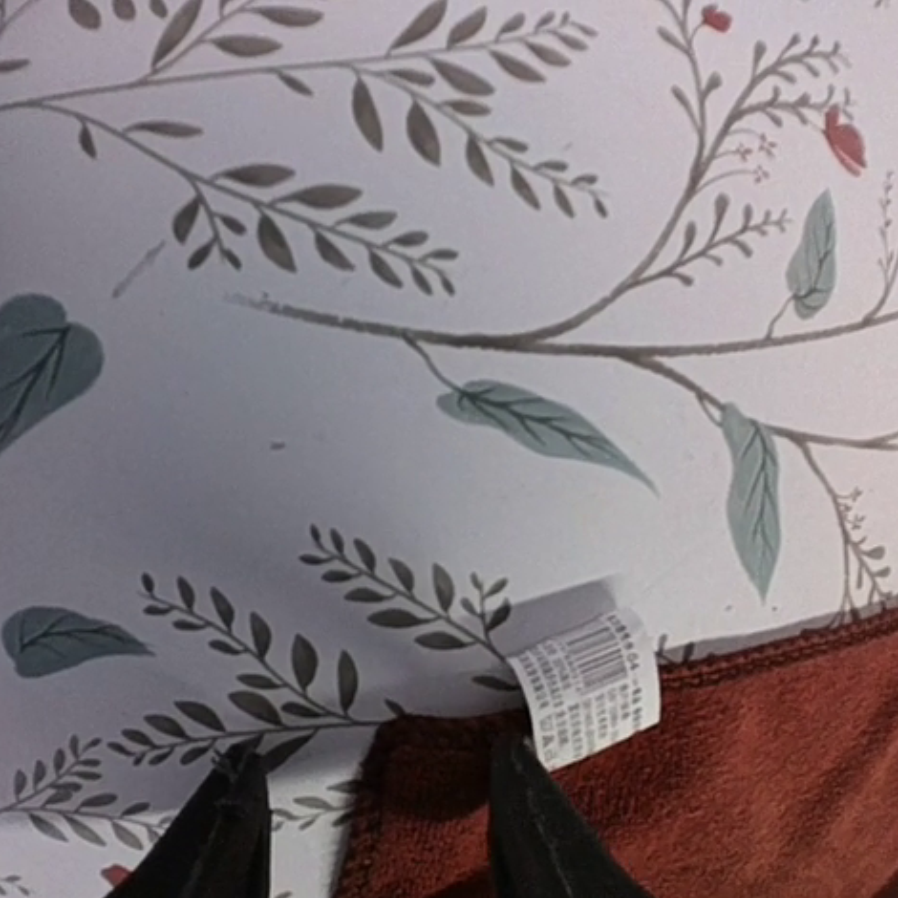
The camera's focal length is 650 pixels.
Input: Taking max over x of the image's centre point and the white tag @ (x=589, y=681), which would be picked, the object or the centre?
Output: the object
Input: Which image half, left or right, should the arm drop a lid in so it is on the other side from the part of the towel @ (x=814, y=769)?
Output: left
Input: If you kept only the pixel columns with index below width / 2, would the part of the towel @ (x=814, y=769) still be visible?
Output: no
